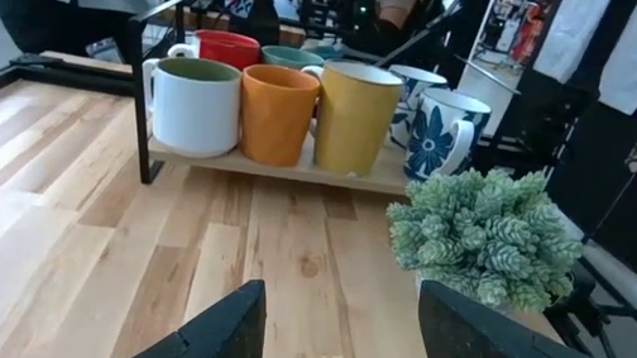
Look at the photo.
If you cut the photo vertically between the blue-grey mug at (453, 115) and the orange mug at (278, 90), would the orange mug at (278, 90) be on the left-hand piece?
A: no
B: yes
B
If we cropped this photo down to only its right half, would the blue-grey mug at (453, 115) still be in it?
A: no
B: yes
B
